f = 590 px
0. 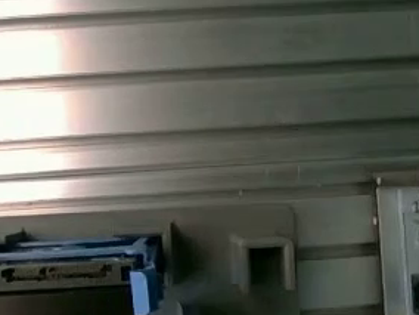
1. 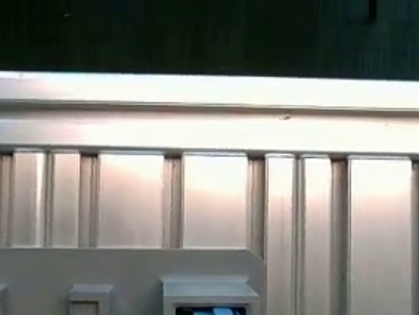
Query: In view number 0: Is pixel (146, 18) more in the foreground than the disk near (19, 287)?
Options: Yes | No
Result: No
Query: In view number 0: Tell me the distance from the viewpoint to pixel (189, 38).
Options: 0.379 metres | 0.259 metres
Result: 0.379 metres
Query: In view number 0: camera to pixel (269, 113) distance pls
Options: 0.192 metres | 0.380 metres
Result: 0.380 metres
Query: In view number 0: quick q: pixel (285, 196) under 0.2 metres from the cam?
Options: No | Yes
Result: No
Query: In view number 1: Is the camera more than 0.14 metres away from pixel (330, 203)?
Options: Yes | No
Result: Yes
